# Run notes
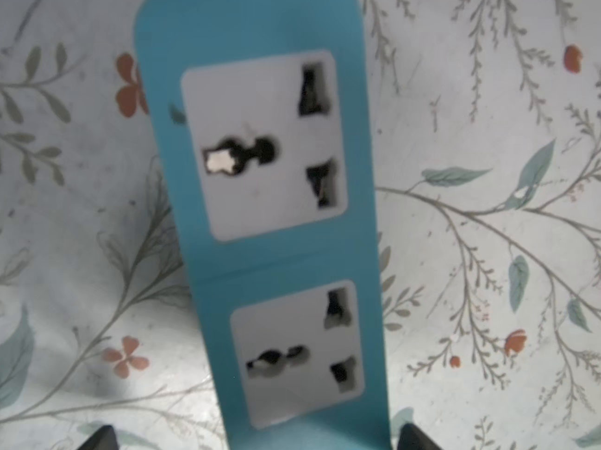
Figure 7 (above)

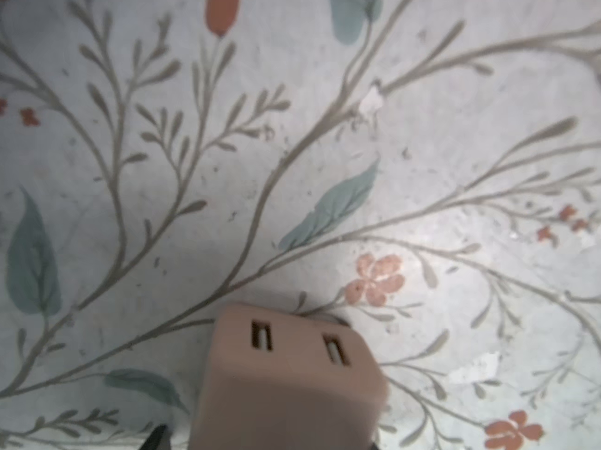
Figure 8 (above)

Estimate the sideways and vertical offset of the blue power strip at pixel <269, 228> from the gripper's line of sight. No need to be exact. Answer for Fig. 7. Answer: Right by 0 centimetres, up by 6 centimetres
